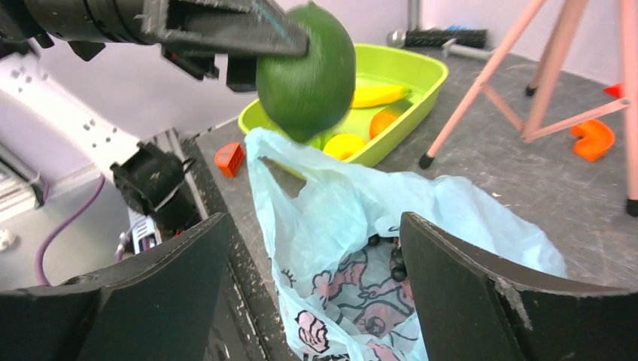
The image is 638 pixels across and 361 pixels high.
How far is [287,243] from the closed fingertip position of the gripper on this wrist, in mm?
265

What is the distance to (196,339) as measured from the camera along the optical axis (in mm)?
109

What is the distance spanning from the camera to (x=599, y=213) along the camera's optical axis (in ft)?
1.390

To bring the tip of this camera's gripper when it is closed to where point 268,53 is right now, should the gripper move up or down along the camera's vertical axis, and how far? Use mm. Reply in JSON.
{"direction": "up", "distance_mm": 89}

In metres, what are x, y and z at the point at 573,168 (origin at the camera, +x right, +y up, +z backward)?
(0.382, 0.019, -0.479)

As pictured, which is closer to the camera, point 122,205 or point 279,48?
point 279,48

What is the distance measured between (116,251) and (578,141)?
2.457ft

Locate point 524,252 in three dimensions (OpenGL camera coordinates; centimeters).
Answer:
(18.7, -6.4, -29.0)

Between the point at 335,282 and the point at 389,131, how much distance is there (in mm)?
237

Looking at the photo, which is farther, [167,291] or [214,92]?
[214,92]

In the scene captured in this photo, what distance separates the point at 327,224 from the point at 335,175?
73mm

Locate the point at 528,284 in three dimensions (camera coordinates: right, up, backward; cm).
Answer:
(4.4, -2.2, -6.7)

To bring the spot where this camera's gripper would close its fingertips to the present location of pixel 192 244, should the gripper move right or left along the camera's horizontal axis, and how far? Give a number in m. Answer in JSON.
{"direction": "left", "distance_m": 0.039}

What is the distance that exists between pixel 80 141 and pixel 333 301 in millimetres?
397

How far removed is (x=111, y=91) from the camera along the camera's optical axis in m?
0.668

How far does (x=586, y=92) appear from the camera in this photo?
588mm

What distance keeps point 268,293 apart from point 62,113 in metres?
0.365

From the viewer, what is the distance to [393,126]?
49.9cm

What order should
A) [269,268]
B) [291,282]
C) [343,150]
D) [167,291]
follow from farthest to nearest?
[343,150]
[269,268]
[291,282]
[167,291]

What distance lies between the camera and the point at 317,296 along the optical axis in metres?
0.375

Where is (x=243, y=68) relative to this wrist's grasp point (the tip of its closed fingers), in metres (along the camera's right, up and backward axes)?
(-0.056, 0.105, -0.100)

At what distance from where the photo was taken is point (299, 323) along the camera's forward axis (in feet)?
0.968

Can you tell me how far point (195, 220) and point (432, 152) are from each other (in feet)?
1.313

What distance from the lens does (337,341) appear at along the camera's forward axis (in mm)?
261

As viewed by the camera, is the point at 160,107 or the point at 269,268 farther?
the point at 160,107

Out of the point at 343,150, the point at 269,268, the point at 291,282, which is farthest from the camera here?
the point at 343,150

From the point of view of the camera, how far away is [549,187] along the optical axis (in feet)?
1.523
